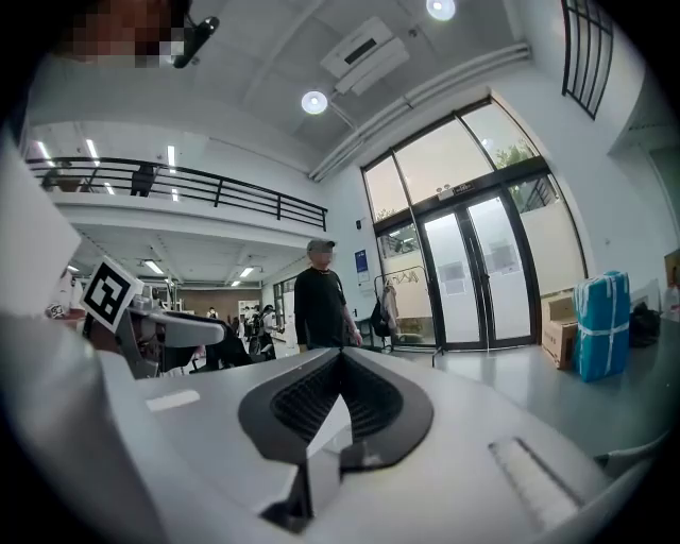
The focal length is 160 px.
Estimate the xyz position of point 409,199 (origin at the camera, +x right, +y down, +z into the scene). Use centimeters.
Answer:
(124.6, -133.3, 275.7)

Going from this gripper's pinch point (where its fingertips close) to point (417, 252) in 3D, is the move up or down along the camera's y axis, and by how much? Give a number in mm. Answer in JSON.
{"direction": "up", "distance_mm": 366}

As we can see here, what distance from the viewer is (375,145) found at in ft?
9.737

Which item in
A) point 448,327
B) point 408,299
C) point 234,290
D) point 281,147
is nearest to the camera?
point 448,327

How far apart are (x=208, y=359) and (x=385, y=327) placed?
9.493 feet

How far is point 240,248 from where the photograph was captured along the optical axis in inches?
121.61

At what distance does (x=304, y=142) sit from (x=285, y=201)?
206.0 centimetres

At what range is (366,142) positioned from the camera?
10.008 feet

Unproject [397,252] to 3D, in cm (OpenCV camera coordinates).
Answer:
(104.5, -33.7, 297.6)

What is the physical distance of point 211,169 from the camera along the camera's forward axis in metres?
2.243

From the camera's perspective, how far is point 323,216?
402.1cm

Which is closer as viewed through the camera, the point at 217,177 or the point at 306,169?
the point at 217,177

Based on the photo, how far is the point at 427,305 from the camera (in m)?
2.461

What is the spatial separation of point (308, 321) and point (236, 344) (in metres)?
0.900

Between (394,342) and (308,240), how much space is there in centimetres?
267.9

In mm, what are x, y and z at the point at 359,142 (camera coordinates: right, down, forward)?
(362, -2833, 3023)

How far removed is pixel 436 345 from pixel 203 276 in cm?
674.9

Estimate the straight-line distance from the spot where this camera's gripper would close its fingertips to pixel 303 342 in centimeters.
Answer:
123.7

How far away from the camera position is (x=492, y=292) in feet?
5.963

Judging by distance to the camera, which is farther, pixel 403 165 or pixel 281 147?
pixel 281 147

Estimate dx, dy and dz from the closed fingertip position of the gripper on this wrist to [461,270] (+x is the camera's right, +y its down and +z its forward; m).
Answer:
(1.836, -0.045, 2.053)

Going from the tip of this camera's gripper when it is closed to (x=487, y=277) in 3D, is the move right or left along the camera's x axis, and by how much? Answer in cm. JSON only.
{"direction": "right", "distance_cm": 210.7}

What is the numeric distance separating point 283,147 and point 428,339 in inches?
209.86

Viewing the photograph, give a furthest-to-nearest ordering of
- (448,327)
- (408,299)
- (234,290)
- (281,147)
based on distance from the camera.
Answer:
(234,290) > (281,147) > (408,299) > (448,327)

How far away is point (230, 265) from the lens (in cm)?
388.9

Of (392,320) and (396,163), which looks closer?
(392,320)

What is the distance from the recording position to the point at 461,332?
2091 millimetres
